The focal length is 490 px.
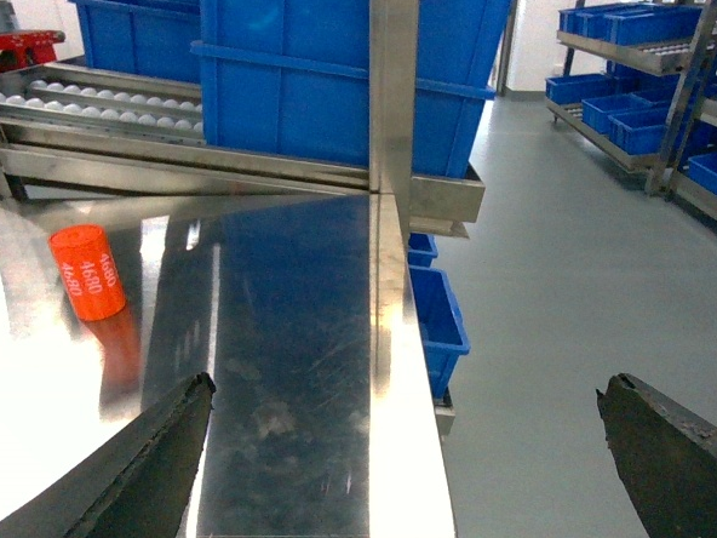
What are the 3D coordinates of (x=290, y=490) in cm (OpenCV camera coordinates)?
(-4.4, 14.1, 30.5)

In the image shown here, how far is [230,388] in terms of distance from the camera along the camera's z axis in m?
0.39

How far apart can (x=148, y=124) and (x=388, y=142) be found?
52.5 cm

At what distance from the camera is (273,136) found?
81.4 cm

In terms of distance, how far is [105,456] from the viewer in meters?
0.08

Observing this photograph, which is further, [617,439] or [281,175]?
[281,175]

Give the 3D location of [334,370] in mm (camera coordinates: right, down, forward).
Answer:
(-20, 85, 404)

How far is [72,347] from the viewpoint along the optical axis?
1.416 ft

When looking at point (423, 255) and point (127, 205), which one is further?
point (423, 255)

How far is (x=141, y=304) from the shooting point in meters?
0.49

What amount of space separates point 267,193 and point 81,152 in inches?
12.02

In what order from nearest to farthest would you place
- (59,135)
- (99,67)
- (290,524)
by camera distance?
(290,524), (59,135), (99,67)

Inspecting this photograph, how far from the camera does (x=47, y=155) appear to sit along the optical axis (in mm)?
739

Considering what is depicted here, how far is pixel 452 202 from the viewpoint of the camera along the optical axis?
2.703 feet

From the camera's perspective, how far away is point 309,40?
0.74 meters

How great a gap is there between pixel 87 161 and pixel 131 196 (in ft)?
0.27

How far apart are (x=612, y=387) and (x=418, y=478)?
0.798 feet

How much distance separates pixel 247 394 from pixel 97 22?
1.14 meters

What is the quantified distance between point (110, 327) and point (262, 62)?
1.563 ft

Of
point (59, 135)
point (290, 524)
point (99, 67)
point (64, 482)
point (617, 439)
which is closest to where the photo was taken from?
point (64, 482)

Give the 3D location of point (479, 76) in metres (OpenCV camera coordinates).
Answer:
(0.186, -0.298, 0.752)

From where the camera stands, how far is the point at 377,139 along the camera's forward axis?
2.345ft

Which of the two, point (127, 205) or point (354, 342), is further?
point (127, 205)
